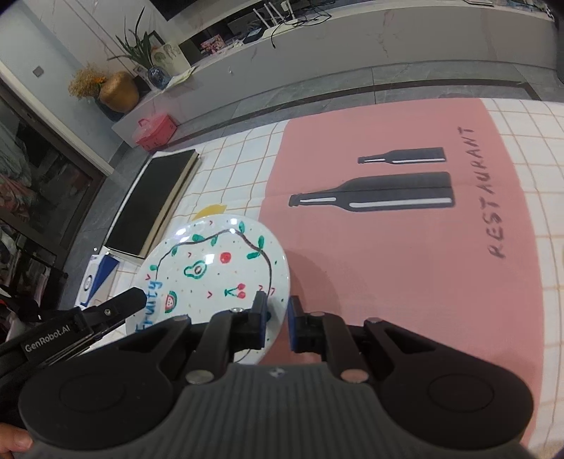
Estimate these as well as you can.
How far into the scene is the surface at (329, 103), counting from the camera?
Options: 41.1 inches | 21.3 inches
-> 41.1 inches
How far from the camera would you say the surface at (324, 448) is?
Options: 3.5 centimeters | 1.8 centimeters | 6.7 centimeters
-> 3.5 centimeters
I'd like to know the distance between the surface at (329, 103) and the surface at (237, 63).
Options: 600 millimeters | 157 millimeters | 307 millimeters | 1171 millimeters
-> 600 millimeters
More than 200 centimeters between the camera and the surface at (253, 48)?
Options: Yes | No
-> No
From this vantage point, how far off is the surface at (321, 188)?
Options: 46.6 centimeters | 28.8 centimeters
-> 28.8 centimeters
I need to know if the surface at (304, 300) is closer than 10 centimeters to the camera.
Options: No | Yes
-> No
